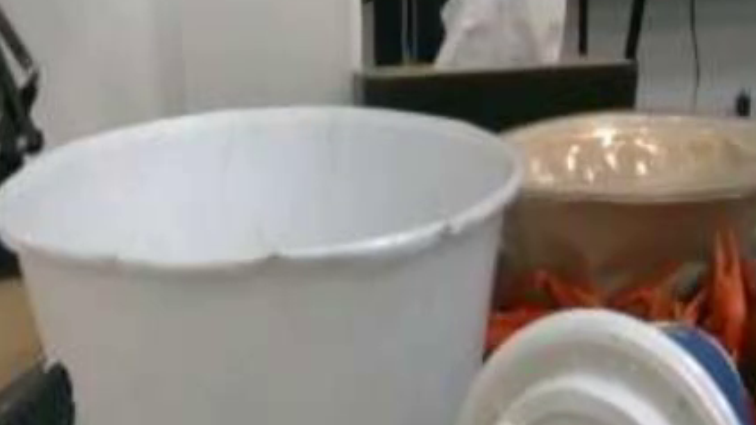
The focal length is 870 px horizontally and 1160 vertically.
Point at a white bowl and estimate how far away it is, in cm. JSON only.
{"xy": [261, 284], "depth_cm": 28.5}
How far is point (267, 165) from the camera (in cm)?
48.8
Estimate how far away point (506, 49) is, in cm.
73.8
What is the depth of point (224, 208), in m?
0.483
